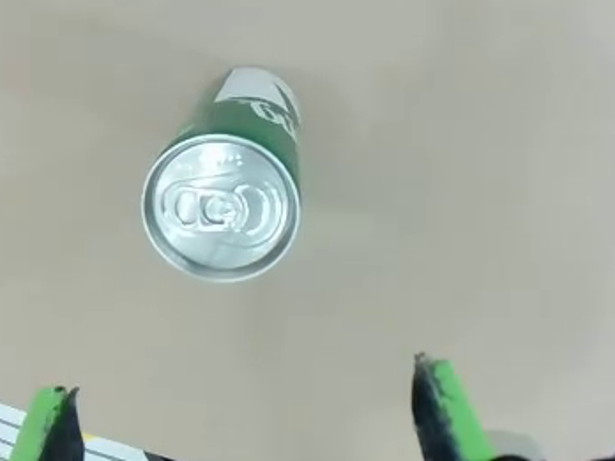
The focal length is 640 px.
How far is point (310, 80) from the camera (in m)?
0.317
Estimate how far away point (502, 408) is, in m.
0.394
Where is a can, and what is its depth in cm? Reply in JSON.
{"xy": [223, 204], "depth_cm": 20.4}
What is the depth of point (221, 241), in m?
0.209
